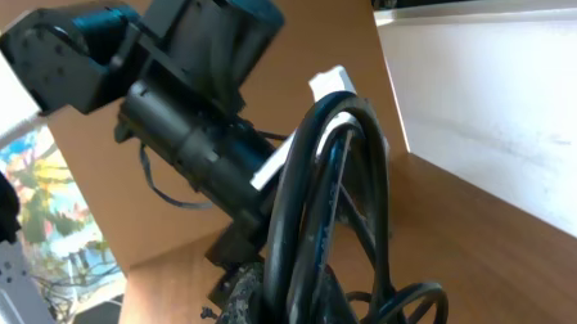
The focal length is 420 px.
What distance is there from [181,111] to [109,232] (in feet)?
2.860

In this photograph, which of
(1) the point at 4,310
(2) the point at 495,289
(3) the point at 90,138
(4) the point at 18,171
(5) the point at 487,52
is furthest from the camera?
(4) the point at 18,171

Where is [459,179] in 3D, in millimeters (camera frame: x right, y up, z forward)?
(395, -39, 963)

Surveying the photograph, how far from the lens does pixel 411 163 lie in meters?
1.110

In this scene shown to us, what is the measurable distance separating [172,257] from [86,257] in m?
1.909

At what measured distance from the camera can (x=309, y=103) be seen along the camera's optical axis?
1.066 meters

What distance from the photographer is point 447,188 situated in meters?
0.942

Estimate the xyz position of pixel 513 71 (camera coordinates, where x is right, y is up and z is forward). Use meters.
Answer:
(0.373, 0.150, 0.678)

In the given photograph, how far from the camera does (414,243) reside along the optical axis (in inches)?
31.63

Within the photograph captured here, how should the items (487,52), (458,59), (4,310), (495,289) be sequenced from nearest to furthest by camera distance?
1. (4,310)
2. (495,289)
3. (487,52)
4. (458,59)

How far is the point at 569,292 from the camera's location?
0.596 meters

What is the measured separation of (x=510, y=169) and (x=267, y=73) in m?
0.574

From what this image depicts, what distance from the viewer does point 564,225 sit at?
70.4cm

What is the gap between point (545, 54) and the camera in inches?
23.77

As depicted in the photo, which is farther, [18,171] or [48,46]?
[18,171]

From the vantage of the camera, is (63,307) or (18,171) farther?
(63,307)

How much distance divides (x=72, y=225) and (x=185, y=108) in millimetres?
2663

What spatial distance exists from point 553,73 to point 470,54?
0.599 ft

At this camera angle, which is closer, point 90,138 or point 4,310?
point 4,310

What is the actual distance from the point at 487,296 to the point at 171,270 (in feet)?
2.218

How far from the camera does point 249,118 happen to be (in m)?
1.037

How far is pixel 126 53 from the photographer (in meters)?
0.250

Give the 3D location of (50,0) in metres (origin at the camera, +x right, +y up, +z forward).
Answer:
(-0.498, 0.338, 0.856)
